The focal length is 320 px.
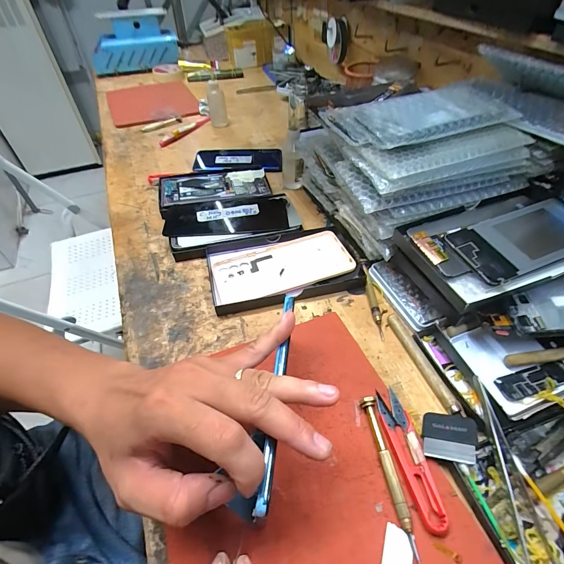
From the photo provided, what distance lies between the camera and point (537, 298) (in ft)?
0.959

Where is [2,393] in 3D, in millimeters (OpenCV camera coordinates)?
(-221, 89, 256)

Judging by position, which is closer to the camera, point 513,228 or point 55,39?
point 513,228

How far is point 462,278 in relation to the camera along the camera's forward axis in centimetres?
29.3

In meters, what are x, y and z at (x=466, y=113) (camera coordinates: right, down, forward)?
(0.182, -0.167, 0.321)

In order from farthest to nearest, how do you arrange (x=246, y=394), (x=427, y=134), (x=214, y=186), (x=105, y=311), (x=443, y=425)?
(x=105, y=311), (x=214, y=186), (x=427, y=134), (x=443, y=425), (x=246, y=394)

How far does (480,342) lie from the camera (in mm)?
305

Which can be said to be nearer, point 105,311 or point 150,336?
point 150,336

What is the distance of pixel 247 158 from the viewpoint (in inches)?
22.29

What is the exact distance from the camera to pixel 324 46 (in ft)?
2.376

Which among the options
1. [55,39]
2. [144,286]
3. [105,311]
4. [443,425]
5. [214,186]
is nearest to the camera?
[443,425]

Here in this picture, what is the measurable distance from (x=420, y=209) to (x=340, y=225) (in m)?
0.110

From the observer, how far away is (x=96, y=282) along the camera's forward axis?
0.784m

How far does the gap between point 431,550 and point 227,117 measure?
75.5 centimetres

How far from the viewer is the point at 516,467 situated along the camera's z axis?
0.771ft

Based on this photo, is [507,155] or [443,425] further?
[507,155]

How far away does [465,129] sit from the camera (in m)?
0.315

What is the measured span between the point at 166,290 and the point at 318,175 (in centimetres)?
24.1

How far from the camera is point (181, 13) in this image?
3.773 ft

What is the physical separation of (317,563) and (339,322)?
0.196 meters

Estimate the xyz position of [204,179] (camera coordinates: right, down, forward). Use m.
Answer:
(-0.120, -0.158, 0.499)

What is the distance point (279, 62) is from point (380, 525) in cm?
93.7

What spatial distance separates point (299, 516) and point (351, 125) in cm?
34.5
